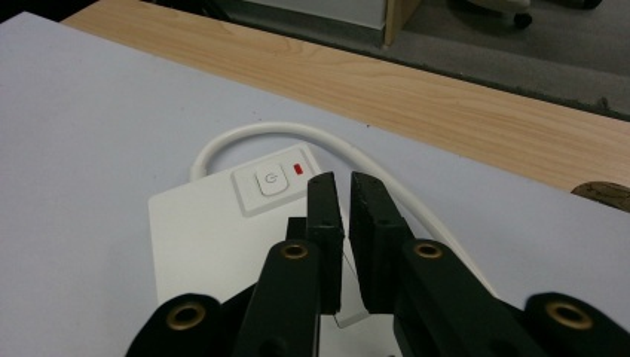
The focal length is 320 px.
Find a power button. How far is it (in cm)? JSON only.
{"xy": [269, 174], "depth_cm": 15.7}
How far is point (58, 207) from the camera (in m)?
0.192
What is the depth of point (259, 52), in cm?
31.1
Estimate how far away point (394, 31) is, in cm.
135.0
